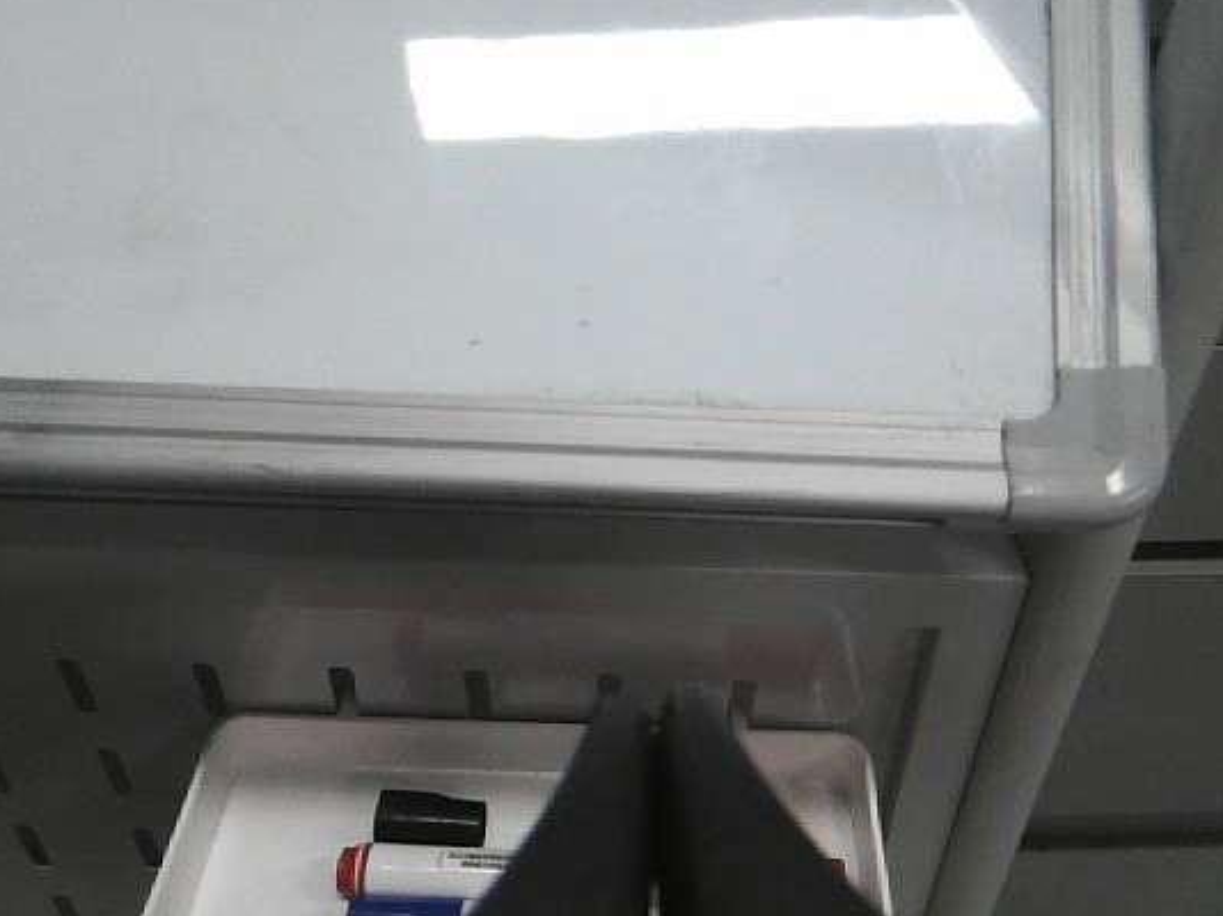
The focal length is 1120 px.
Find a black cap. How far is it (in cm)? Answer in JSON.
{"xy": [431, 818], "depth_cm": 33.5}
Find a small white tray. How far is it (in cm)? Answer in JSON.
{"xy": [262, 749], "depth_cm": 34.5}
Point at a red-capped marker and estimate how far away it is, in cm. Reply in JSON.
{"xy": [431, 871], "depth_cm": 32.3}
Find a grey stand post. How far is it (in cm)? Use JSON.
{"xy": [1061, 706], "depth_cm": 31.3}
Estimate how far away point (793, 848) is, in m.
0.083
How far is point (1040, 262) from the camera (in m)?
0.230
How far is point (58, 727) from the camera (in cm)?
35.0
